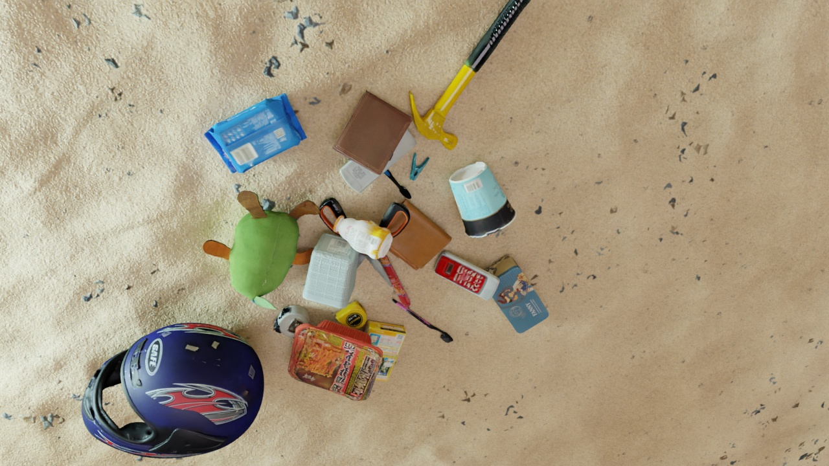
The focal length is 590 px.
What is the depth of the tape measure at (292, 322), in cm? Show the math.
Edges: (278, 332), (303, 307)
True size across the line of sight ≈ 7.5 cm
Size in the image = √((303 - 278)² + (332 - 307)²) = 35 px
Depth = focal length × true size / size in the image = 590 × 7.5 / 35 = 126.4 cm
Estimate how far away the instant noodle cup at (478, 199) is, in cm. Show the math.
Edges: (466, 165), (495, 232)
True size across the line of sight ≈ 14.2 cm
Size in the image = √((495 - 466)² + (232 - 165)²) = 73 px
Depth = focal length × true size / size in the image = 590 × 14.2 / 73 = 114.8 cm
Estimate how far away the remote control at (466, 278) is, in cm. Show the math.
Edges: (437, 259), (495, 291)
True size across the line of sight ≈ 13.8 cm
Size in the image = √((495 - 437)² + (291 - 259)²) = 66 px
Depth = focal length × true size / size in the image = 590 × 13.8 / 66 = 123.4 cm
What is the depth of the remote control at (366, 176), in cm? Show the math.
Edges: (346, 183), (409, 130)
True size across the line of sight ≈ 15.3 cm
Size in the image = √((409 - 346)² + (183 - 130)²) = 82 px
Depth = focal length × true size / size in the image = 590 × 15.3 / 82 = 110.1 cm
